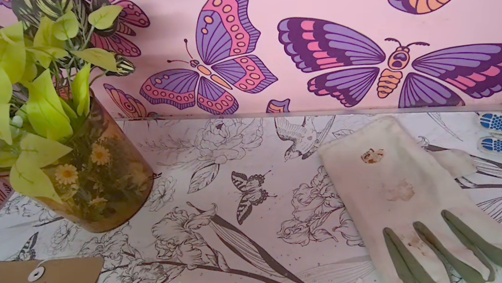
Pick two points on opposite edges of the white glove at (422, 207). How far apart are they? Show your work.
True size ~ 22.8 cm
Edges: (378, 119), (454, 269)
Apparent size = sqrt((454 - 378)**2 + (269 - 119)**2) = 168 px
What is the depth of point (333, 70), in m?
0.507
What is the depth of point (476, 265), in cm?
33.4
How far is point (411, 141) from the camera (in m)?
0.442
